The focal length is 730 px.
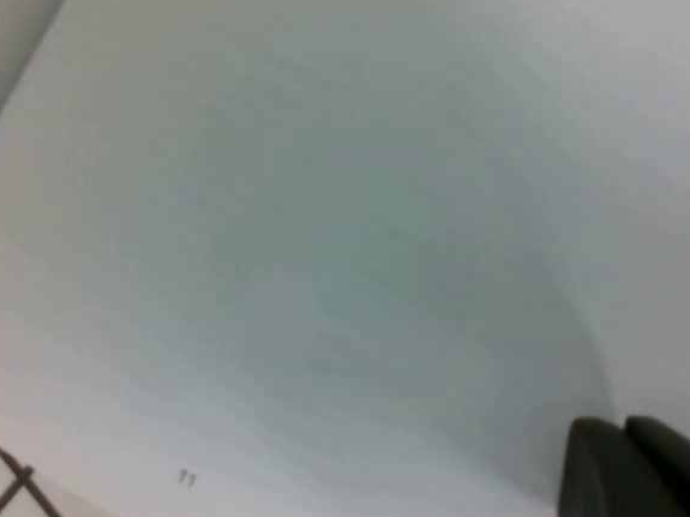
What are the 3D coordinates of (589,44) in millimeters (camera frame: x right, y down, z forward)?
(48, -42, 145)

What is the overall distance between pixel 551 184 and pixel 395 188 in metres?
0.030

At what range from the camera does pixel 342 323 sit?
0.143 metres

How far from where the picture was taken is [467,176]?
5.66 inches

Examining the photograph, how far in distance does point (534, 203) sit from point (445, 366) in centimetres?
3.6

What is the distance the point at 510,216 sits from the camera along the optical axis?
0.143m

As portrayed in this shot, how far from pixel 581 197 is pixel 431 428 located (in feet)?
0.174

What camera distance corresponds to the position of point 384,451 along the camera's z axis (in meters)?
0.140

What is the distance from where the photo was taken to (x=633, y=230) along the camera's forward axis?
14.1cm

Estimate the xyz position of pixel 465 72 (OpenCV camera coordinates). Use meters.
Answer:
(0.024, -0.037, 0.146)

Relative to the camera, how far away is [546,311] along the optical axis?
0.461 feet

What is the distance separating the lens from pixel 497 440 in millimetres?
139

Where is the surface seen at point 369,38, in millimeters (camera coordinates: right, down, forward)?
(5, -44, 147)

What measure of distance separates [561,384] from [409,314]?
0.102ft

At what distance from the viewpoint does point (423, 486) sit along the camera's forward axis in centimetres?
13.9

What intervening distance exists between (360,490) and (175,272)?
56 millimetres

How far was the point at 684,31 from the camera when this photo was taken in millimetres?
145
